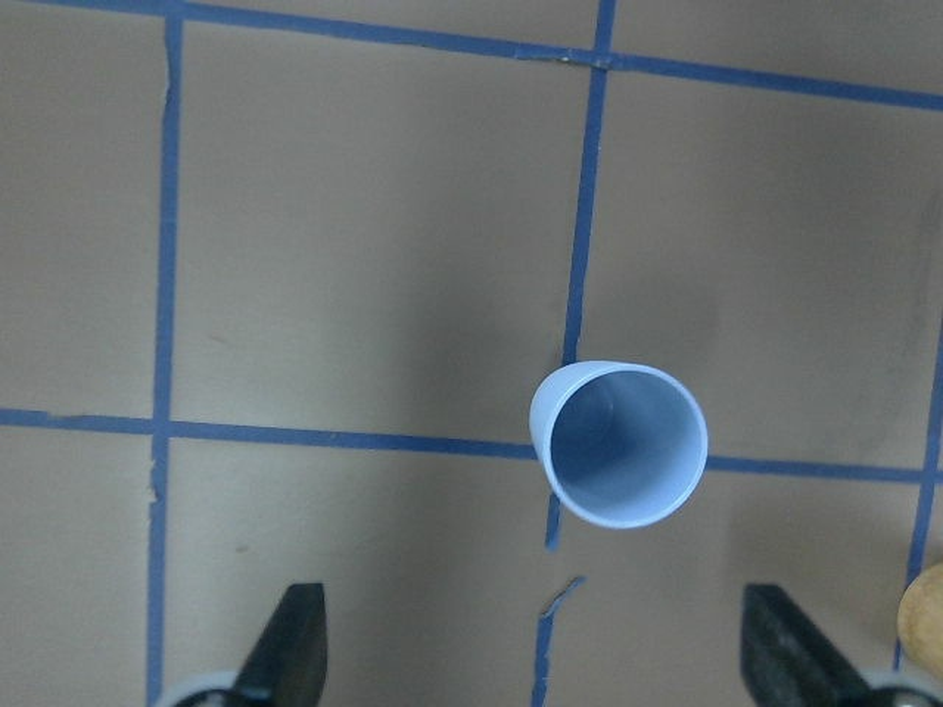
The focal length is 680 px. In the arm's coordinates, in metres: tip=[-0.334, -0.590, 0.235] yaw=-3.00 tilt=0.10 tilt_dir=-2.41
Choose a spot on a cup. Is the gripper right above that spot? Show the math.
Cup: at (616, 427)
Spot straight below the gripper: (462, 427)
Offset right in the image ≈ 0.094 m
Offset up in the image ≈ -0.002 m
Image right, in the arm's axes = (cos(yaw), sin(yaw)) = (cos(-3.00), sin(-3.00)) = (-0.990, -0.141)
Image up, in the arm's axes = (-sin(yaw), cos(yaw)) = (0.141, -0.990)
Move = offset right × image right + offset up × image up = 0.094 × (-0.990, -0.141) + (-0.002) × (0.141, -0.990) = (-0.093, -0.011) m
Goal = tip + move = (-0.334, -0.590) + (-0.093, -0.011) = (-0.427, -0.601) m
Length of the move = √((-0.093)² + (-0.011)²) = 0.094 m
Lined up (within 0.02 m)? 0.094 ≥ 0.02, so no
